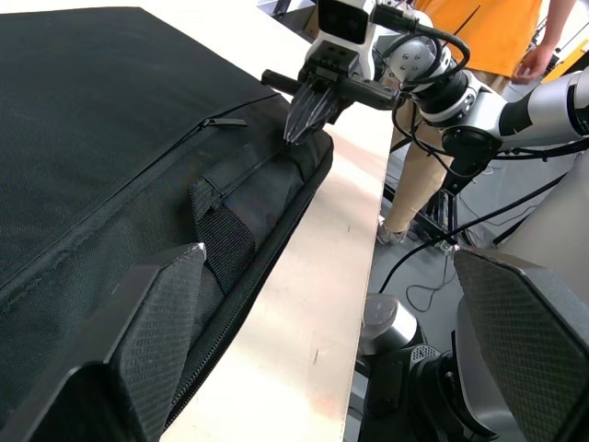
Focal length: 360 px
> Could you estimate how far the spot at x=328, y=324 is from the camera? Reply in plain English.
The depth is 9.8 in.
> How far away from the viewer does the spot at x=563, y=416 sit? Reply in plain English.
2.5 in, roughly.
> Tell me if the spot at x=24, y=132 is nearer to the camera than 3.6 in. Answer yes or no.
no
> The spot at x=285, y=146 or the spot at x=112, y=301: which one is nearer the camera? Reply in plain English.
It's the spot at x=112, y=301.
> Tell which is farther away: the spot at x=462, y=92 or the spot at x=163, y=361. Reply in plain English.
The farther one is the spot at x=462, y=92.
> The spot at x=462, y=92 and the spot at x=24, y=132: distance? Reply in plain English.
Roughly 15.9 in.
